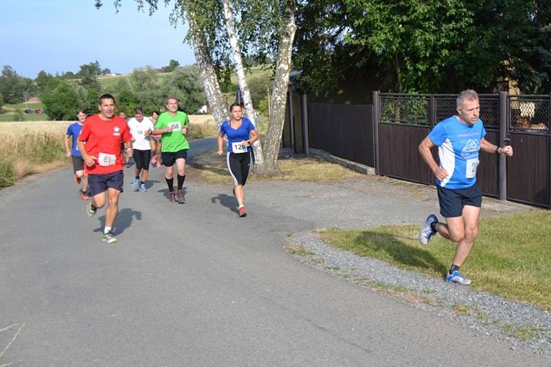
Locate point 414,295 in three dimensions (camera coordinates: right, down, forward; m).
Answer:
(1.33, 1.06, 6.50)

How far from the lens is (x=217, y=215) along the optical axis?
39.4 ft

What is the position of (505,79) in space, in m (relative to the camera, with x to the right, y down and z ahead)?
(7.68, -3.47, 22.80)

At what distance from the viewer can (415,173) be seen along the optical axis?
15539 mm

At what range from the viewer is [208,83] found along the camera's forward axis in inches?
718

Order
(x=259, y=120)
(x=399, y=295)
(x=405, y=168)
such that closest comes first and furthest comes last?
(x=399, y=295) < (x=405, y=168) < (x=259, y=120)

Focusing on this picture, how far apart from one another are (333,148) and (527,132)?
984 centimetres

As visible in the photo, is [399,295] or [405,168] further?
[405,168]

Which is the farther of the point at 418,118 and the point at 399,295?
the point at 418,118

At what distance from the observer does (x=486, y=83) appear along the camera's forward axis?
1991cm

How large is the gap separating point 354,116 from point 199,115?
60061 mm

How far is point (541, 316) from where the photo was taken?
573 cm

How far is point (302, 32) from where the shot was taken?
2073 cm

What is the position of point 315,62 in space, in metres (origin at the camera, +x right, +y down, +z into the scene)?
(1.24, -3.72, 21.00)

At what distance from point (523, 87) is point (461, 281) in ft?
53.1

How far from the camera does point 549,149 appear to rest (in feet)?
37.9

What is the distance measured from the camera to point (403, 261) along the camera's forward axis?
7.91 m

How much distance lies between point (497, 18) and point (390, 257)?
44.9 feet

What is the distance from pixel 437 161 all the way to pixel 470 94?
8058mm

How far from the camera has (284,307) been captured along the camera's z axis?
6281mm

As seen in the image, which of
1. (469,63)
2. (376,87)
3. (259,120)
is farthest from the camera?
(259,120)

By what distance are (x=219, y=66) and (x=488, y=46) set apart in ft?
24.0

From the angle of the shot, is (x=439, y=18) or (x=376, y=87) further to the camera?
(x=376, y=87)
